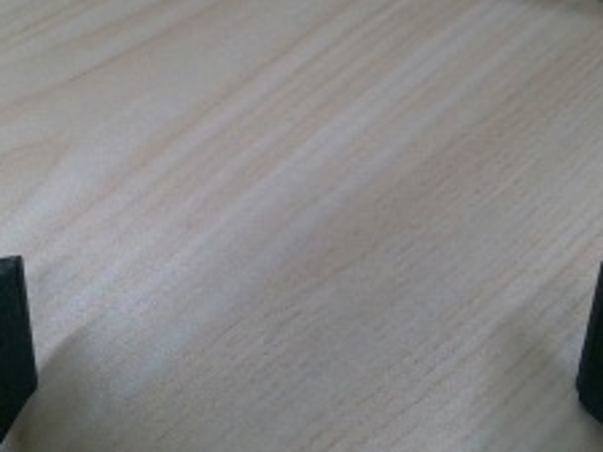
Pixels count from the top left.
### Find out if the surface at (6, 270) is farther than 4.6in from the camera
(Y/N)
N.

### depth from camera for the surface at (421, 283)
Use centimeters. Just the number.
10.8

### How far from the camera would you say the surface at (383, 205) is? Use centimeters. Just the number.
11.6

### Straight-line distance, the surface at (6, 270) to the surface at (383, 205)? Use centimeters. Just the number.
6.9

